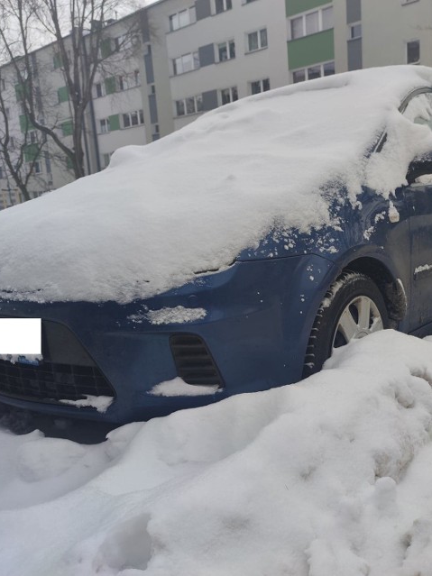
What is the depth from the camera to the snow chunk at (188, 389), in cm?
198.8
